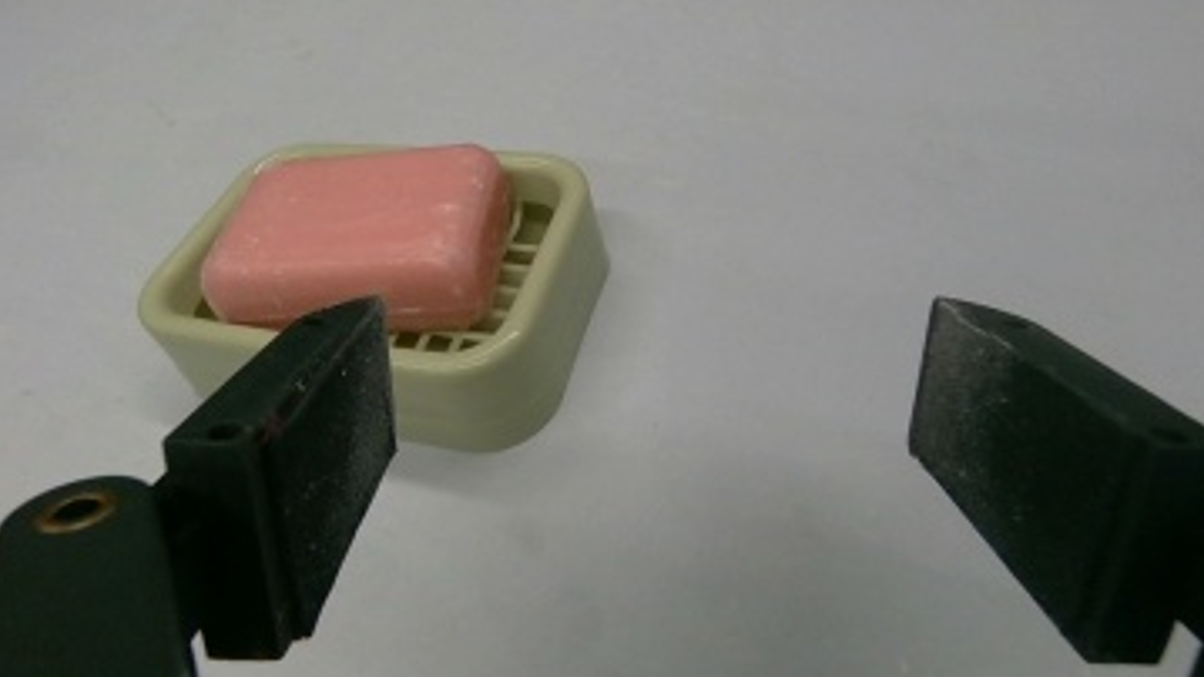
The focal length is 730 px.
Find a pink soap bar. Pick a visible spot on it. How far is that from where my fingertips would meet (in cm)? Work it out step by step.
Where the fingertips would meet: pixel (650, 357), depth ≈ 11.2 cm
Pink soap bar: pixel (377, 222), depth ≈ 19.0 cm
Forward = object depth − fingertip depth = 19.0 − 11.2 = 7.8 cm
Right of the fingertips ≈ -6.5 cm
Down from the fingertips ≈ -3.0 cm
Distance = √(forward² + right² + down²) = √(7.8² + (-6.5)² + (-3.0)²) = 10.6 cm
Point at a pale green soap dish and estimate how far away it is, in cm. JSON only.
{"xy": [477, 377], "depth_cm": 17.3}
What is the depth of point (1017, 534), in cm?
7.9
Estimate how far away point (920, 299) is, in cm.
20.4
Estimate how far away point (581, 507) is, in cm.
17.9
